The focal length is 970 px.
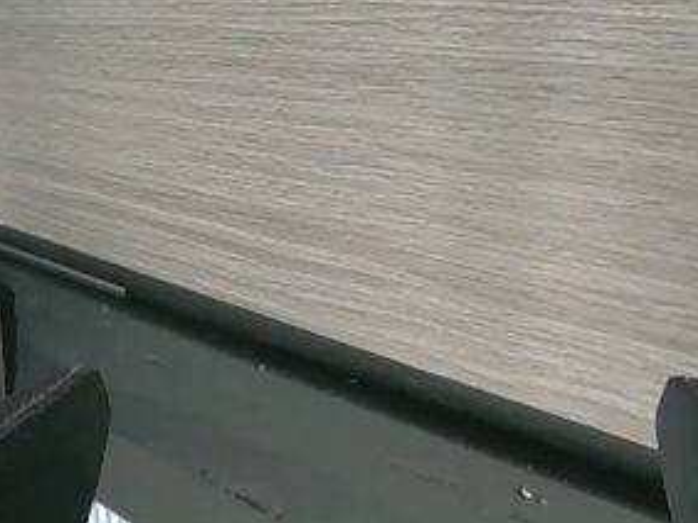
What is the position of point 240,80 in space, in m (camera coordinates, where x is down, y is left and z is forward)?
(-0.066, 0.039, 0.352)

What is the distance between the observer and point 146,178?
404 mm

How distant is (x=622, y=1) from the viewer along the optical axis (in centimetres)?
24.4

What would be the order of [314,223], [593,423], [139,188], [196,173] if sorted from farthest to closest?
[139,188], [196,173], [314,223], [593,423]

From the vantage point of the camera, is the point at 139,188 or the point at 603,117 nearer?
the point at 603,117

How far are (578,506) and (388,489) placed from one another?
0.076 meters

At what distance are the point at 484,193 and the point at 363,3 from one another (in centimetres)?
7.3

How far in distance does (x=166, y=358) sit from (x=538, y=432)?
184 mm

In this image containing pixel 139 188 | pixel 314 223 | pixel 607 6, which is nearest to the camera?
pixel 607 6

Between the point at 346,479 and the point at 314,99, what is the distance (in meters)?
0.136

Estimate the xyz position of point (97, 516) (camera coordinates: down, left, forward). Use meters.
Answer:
(0.126, 0.124, 0.482)

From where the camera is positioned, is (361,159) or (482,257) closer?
(482,257)

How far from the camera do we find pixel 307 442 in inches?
14.26

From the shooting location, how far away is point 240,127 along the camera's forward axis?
14.06 inches

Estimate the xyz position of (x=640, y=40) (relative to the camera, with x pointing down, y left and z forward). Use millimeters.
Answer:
(-56, -74, 243)

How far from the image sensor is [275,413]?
373 mm

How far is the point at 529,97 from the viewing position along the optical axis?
0.269m

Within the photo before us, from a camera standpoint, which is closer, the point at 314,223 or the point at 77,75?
the point at 314,223

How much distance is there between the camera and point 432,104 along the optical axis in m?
0.293

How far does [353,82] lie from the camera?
12.36 inches

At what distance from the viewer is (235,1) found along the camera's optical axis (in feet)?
1.138

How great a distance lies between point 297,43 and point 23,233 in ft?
0.731

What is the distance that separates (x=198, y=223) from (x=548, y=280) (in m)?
0.162
